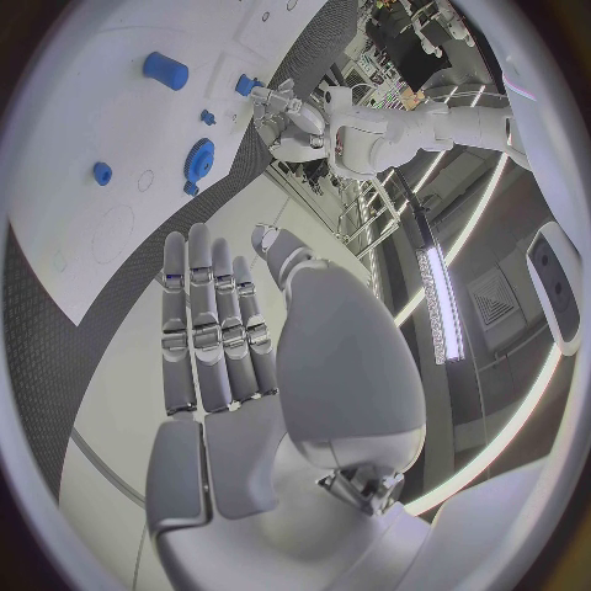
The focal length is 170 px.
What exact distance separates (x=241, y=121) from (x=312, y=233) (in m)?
1.123

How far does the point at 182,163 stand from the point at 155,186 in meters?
0.054

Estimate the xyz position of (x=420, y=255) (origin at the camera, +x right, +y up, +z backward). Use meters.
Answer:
(0.552, 0.135, -0.568)

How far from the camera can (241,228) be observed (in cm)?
115.4

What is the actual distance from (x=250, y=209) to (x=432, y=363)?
2548 millimetres

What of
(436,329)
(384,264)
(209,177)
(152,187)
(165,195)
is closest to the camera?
(152,187)

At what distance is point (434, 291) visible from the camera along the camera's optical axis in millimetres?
516

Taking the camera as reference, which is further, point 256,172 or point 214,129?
point 256,172

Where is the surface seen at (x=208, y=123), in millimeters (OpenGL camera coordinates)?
(-112, 191, -167)

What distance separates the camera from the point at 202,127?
17.7 cm

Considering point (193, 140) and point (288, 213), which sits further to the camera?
point (288, 213)

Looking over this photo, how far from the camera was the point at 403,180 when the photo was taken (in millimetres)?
580

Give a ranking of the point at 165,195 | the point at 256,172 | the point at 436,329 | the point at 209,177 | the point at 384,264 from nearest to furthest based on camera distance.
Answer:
the point at 165,195, the point at 209,177, the point at 436,329, the point at 256,172, the point at 384,264

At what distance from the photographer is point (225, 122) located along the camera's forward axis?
0.219 metres

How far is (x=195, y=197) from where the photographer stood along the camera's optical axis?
31.5cm

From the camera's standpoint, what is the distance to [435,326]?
1.619 ft

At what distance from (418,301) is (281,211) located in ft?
4.920

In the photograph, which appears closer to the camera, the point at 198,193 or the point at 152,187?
the point at 152,187

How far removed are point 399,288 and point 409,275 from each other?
0.784 feet

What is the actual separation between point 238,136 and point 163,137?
216 millimetres

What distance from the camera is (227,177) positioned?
415mm

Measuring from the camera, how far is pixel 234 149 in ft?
1.055

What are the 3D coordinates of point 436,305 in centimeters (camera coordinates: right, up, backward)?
(57.5, -3.3, -50.3)
